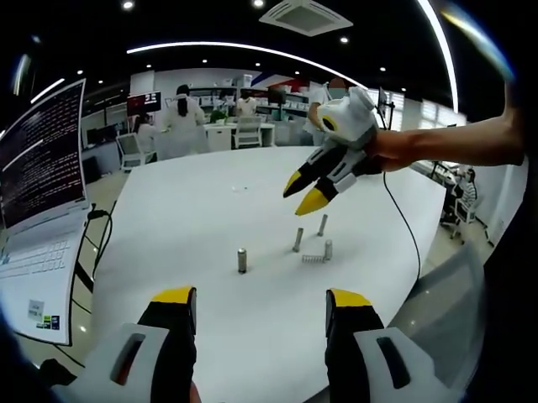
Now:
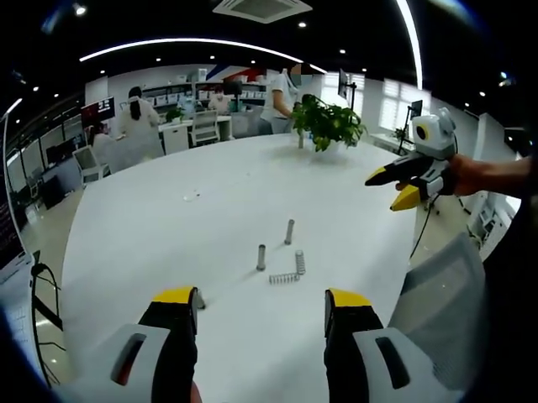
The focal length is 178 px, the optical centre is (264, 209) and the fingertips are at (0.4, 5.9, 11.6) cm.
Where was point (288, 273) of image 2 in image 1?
[319, 255]
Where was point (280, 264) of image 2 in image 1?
[312, 249]
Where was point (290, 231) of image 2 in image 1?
[323, 224]
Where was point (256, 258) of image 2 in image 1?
[294, 238]
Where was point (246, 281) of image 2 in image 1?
[282, 258]
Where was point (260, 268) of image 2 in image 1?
[295, 249]
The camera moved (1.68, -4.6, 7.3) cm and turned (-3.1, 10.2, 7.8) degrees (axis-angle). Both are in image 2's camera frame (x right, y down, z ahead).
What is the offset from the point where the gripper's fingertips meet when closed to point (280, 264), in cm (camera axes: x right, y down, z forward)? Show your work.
In image 1: (312, 249)
Lens distortion: small
Corrected for the turn = (312, 249) rotated by (3.1, -10.2, -7.8) degrees = (283, 233)
Shift in y = 233 − 264 = -31 px
Pixels from centre = 233 − 209 = 24 px
Depth = (focal length × move down − pixels from centre × move ahead) / shift = (178 × (-4.6) − 24 × 7.3) / (-31) = (-818.8 − 175.2) / (-31) = -994 / (-31) = 32.1 cm
Right of the camera ≈ 3.0 cm
Down from the camera ≈ 10.2 cm
From the fingertips = (right, down, depth) − fingertips = (3.0, 10.2, 32.1) − (0.4, 5.9, 11.6) = (2.6, 4.3, 20.5) cm
Is that point where the fingertips would close? no
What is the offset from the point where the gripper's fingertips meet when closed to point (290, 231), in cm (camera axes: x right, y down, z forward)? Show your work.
In image 1: (323, 224)
Lens distortion: small
Corrected for the turn = (323, 224) rotated by (3.1, -10.2, -7.8) degrees = (290, 208)
Shift in y = 208 − 231 = -23 px
Pixels from centre = 208 − 209 = -1 px
Depth = (focal length × move down − pixels from centre × move ahead) / shift = (178 × (-4.6) − (-1) × 7.3) / (-23) = (-818.8 − (-7.3)) / (-23) = -811.5 / (-23) = 35.3 cm
Right of the camera = (x − centre x) × depth / focal length = (290 − 264) × 35.3 / 178 = 5.2 cm
Down from the camera = (y − centre y) × depth / focal length = (231 − 209) × 35.3 / 178 = 4.4 cm
From the fingertips = (right, down, depth) − fingertips = (5.2, 4.4, 35.3) − (0.4, 5.9, 11.6) = (4.8, -1.5, 23.7) cm
Is that point where the fingertips would close? no
